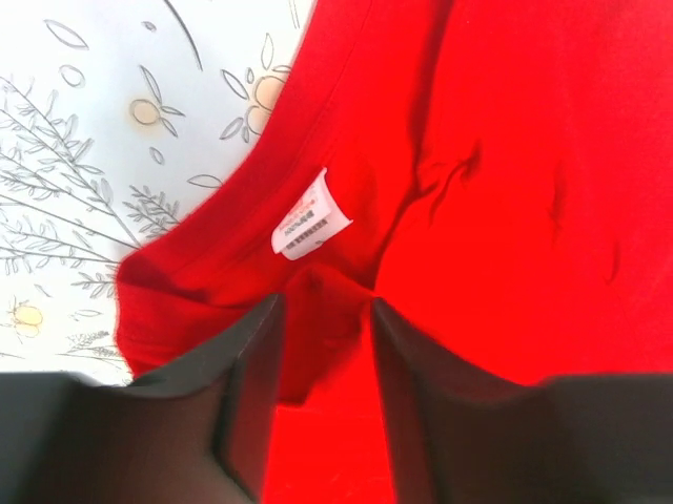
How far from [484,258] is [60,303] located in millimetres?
174

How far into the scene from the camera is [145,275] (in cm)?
15.7

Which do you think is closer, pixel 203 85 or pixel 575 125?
pixel 203 85

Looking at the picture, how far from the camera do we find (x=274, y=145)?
14.3 centimetres

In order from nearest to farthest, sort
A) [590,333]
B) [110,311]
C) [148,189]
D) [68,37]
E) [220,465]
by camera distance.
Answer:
1. [220,465]
2. [68,37]
3. [148,189]
4. [110,311]
5. [590,333]

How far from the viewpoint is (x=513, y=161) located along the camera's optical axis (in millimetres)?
154

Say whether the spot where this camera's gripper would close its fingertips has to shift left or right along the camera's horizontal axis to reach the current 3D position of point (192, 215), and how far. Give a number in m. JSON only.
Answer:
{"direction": "left", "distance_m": 0.048}

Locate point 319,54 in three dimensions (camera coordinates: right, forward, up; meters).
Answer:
(-0.003, 0.131, 0.064)

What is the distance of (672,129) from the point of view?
160mm

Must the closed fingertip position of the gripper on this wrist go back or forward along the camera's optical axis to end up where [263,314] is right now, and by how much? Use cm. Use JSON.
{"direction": "back", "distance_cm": 2.9}

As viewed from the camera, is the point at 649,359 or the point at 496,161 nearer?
the point at 496,161

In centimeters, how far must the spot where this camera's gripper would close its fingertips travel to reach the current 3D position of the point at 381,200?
4.5

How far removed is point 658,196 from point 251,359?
18.6cm

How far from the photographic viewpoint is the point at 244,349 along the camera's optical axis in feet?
0.304

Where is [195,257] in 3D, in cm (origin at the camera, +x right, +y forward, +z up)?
(-5.1, 15.8, -0.1)

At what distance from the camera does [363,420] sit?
21.9 centimetres

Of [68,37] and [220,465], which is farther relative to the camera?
[68,37]

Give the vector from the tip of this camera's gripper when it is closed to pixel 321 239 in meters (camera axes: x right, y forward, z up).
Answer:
(-0.001, -0.012, 0.023)

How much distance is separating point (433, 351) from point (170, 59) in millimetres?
115

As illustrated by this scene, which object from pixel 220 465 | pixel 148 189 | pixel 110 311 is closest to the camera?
pixel 220 465

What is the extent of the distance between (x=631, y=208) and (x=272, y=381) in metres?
0.167

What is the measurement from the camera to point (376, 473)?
9.68 inches

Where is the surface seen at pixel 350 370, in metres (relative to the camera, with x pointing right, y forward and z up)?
(0.010, 0.182, -0.050)

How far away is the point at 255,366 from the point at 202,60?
0.315 feet

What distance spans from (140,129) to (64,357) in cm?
10.7

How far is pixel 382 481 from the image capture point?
0.250 m

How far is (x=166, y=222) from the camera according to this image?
0.500 feet
